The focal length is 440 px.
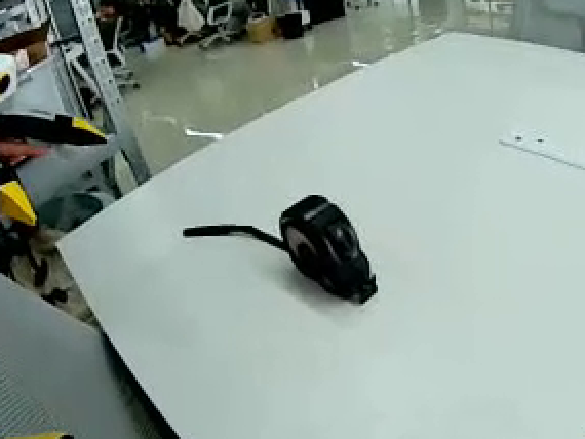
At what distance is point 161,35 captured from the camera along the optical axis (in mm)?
5625

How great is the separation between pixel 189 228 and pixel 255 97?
2954 mm

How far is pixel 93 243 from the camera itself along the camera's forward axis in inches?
24.07

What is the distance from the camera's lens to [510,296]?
14.57 inches

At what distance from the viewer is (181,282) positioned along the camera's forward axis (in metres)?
0.493

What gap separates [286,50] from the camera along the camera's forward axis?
4.362 m

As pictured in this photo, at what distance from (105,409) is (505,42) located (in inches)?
47.19

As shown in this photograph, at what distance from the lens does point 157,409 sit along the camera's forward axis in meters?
0.373

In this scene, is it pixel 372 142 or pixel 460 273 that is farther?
pixel 372 142

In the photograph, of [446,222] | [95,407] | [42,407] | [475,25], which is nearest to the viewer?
[42,407]

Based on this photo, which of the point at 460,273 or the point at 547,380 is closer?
the point at 547,380

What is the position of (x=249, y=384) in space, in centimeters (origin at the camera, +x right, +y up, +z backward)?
(-3.9, -14.3, -35.9)

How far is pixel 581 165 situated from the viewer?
1.672ft

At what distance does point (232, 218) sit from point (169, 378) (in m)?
0.250

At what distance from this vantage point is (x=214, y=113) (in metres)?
3.274

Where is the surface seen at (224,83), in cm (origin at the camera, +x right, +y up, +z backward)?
(-63.4, 126.6, -387.8)

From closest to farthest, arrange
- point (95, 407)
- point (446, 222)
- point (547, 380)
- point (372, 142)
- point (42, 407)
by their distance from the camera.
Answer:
point (42, 407) → point (547, 380) → point (95, 407) → point (446, 222) → point (372, 142)

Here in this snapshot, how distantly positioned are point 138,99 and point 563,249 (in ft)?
14.545

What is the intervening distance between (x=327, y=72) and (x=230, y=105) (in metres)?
0.848

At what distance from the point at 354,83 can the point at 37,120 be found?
2.226 ft

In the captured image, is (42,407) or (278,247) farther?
(278,247)

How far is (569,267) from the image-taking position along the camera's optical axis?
377 mm

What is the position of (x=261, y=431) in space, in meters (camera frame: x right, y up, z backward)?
(-0.026, -0.169, -0.318)
